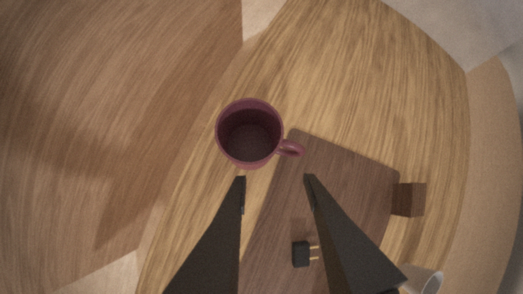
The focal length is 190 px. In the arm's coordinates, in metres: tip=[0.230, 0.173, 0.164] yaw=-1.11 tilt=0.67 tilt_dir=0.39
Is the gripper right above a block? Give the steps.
Block: pixel (409, 199)
Spot straight below the gripper: (263, 179)
Gap right in the picture ≈ 0.242 m
Gap up in the picture ≈ -0.052 m
Picture right, in the arm's axes = (cos(yaw), sin(yaw)) = (cos(-1.11), sin(-1.11)) = (0.445, -0.896)
Picture up, in the arm's axes = (-sin(yaw), cos(yaw)) = (0.896, 0.445)
Move = gap right × picture right + gap up × picture up = 0.242 × (0.445, -0.896) + (-0.052) × (0.896, 0.445) = (0.061, -0.240) m
Target = tip + move = (0.230, 0.173) + (0.061, -0.240) = (0.291, -0.067) m
Length of the move = √(0.061² + (-0.240)²) = 0.248 m
Lined up (within 0.02 m)? 0.248 ≥ 0.02, so no
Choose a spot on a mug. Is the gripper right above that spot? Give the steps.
Mug: pixel (252, 134)
Spot straight below the gripper: (263, 179)
Gap right in the picture ≈ -0.014 m
Gap up in the picture ≈ 0.071 m
Picture right, in the arm's axes = (cos(yaw), sin(yaw)) = (cos(-1.11), sin(-1.11)) = (0.445, -0.896)
Picture up, in the arm's axes = (-sin(yaw), cos(yaw)) = (0.896, 0.445)
Move = gap right × picture right + gap up × picture up = -0.014 × (0.445, -0.896) + 0.071 × (0.896, 0.445) = (0.057, 0.044) m
Target = tip + move = (0.230, 0.173) + (0.057, 0.044) = (0.287, 0.217) m
Length of the move = √(0.057² + 0.044²) = 0.072 m
Lined up (within 0.02 m)? 0.072 ≥ 0.02, so no
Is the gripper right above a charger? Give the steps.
Charger: pixel (301, 253)
Spot straight below the gripper: (263, 179)
Gap right in the picture ≈ 0.054 m
Gap up in the picture ≈ -0.116 m
Picture right, in the arm's axes = (cos(yaw), sin(yaw)) = (cos(-1.11), sin(-1.11)) = (0.445, -0.896)
Picture up, in the arm's axes = (-sin(yaw), cos(yaw)) = (0.896, 0.445)
Move = gap right × picture right + gap up × picture up = 0.054 × (0.445, -0.896) + (-0.116) × (0.896, 0.445) = (-0.080, -0.100) m
Target = tip + move = (0.230, 0.173) + (-0.080, -0.100) = (0.150, 0.073) m
Length of the move = √((-0.080)² + (-0.100)²) = 0.128 m
Lined up (within 0.02 m)? 0.128 ≥ 0.02, so no
